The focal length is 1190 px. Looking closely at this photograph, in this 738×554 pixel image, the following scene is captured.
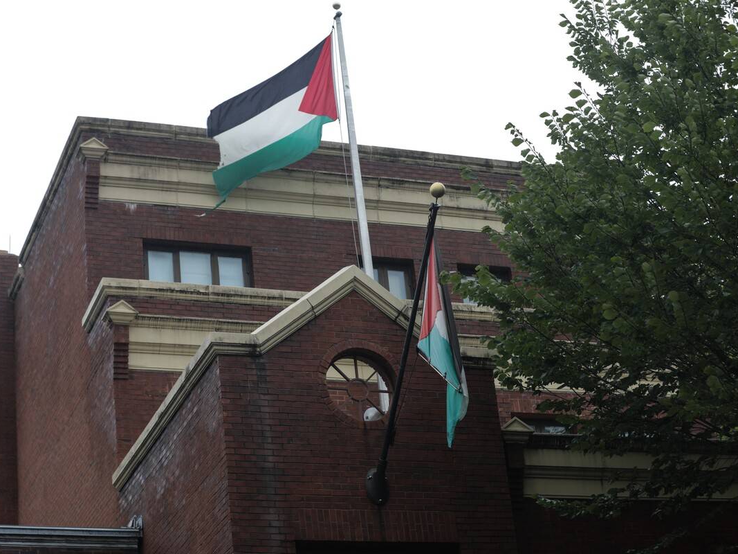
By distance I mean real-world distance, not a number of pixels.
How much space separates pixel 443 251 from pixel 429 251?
1080cm

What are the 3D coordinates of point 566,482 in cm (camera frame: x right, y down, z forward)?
(270, 280, 1631)

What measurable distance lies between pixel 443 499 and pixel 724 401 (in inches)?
143

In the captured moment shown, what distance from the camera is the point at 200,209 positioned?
2333 centimetres

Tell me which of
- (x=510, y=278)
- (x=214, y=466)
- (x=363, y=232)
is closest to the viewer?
(x=214, y=466)

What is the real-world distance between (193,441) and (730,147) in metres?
7.15

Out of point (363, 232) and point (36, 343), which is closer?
point (363, 232)

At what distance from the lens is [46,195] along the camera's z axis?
1013 inches

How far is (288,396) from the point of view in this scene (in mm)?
14237

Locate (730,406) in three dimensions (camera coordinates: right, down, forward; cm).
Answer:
(369, 132, 1221)

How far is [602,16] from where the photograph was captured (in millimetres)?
16238

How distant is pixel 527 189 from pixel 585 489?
13.8 feet

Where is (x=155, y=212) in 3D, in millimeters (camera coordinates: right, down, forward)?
(-4137, -1239, 22970)

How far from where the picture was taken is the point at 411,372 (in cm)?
1500

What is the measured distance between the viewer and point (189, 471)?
47.9 ft

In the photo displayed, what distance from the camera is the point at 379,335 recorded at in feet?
49.2

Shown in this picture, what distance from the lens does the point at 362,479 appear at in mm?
14118

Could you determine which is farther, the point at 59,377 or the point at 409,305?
the point at 59,377

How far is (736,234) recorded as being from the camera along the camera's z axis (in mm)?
12757

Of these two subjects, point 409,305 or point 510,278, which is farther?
point 510,278

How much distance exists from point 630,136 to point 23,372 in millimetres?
17410

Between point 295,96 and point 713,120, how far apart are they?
34.3ft

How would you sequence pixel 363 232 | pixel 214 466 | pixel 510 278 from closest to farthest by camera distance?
1. pixel 214 466
2. pixel 363 232
3. pixel 510 278
